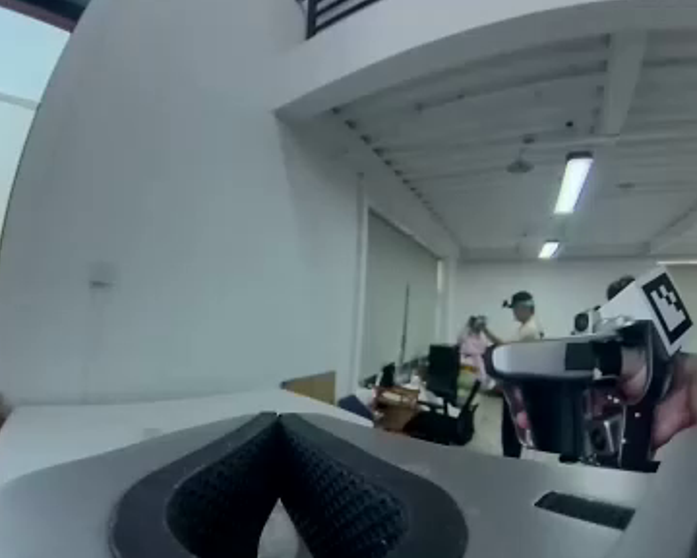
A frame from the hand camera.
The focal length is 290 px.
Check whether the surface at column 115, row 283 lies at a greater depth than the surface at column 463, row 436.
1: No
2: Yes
1
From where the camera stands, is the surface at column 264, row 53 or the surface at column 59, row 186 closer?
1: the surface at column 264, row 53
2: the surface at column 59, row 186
2
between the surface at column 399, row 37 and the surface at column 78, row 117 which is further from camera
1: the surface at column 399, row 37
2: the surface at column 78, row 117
1
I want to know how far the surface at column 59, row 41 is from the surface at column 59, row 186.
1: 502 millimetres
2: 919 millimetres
2
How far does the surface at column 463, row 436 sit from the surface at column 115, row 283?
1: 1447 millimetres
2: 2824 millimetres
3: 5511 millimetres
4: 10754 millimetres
2
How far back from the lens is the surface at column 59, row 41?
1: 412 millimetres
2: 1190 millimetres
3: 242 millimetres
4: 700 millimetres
4
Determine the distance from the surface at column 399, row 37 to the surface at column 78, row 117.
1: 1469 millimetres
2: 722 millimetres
1
